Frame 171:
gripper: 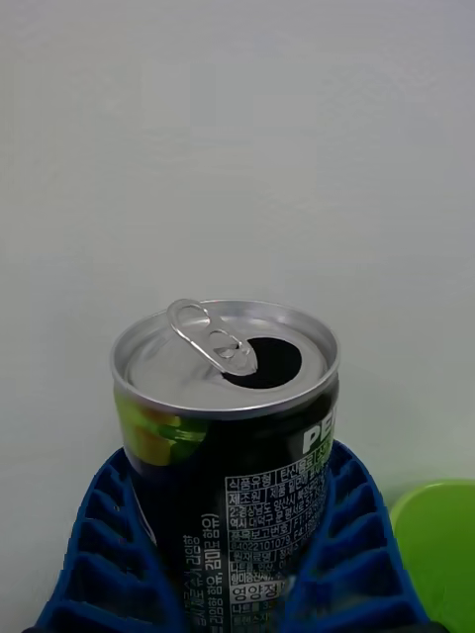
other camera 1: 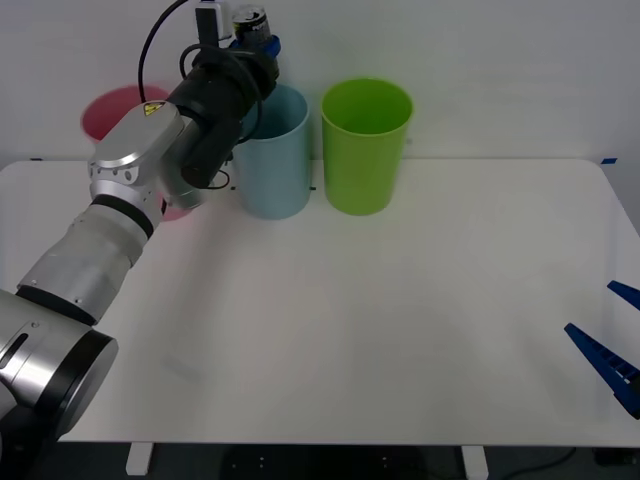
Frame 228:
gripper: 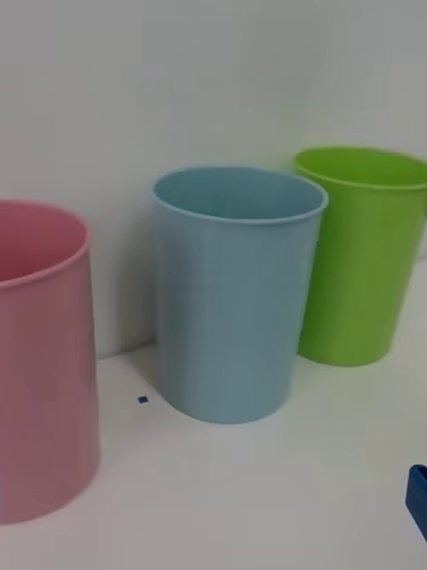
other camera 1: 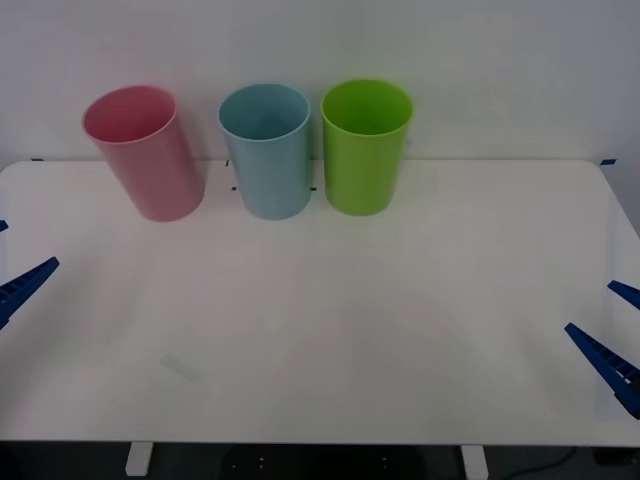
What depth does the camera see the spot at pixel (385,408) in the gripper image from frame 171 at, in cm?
About 23.3 cm.
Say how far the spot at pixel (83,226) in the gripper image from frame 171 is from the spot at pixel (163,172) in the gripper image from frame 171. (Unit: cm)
About 3.8 cm.
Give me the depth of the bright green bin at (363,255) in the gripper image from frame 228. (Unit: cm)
About 58.7 cm.
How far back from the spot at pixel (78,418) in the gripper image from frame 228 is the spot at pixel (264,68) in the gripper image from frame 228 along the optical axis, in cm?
About 16.3 cm.
